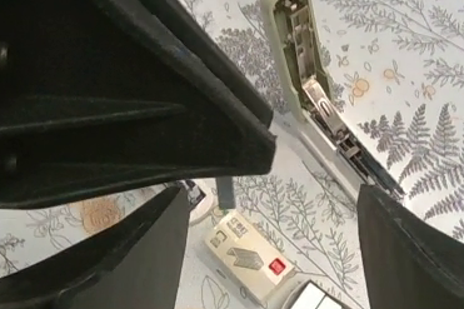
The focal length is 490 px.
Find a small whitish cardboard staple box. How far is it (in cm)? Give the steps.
Pixel: (244, 252)
Endpoints: (216, 223), (280, 287)
Size in pixels = sqrt((280 - 216)^2 + (287 - 223)^2) = 91 px
Actual size ≈ 5.6 cm
Distance from the camera = focal length * actual size / size in pixels = 490 * 5.6 / 91 = 30.2 cm
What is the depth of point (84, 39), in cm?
11.5
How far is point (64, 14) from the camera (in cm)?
11.0
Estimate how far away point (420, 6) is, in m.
0.41
